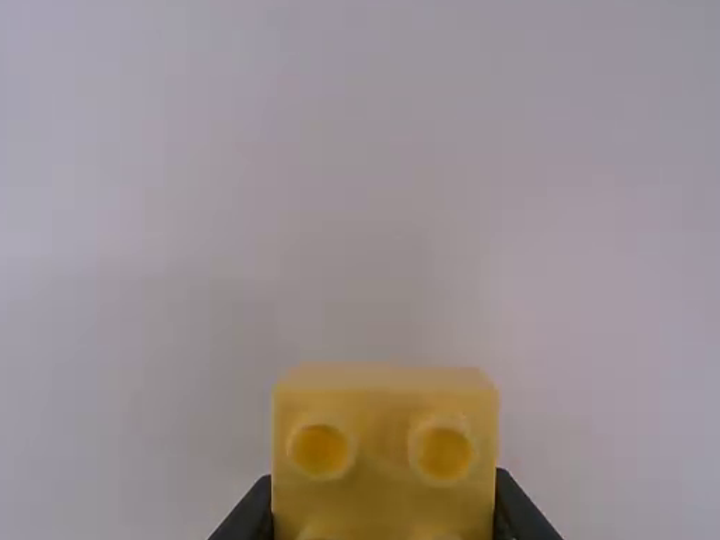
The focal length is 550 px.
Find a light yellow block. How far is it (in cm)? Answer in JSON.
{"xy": [387, 450], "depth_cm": 7.7}
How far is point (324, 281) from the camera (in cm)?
14.3
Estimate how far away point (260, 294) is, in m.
0.144
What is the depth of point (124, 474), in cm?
14.6
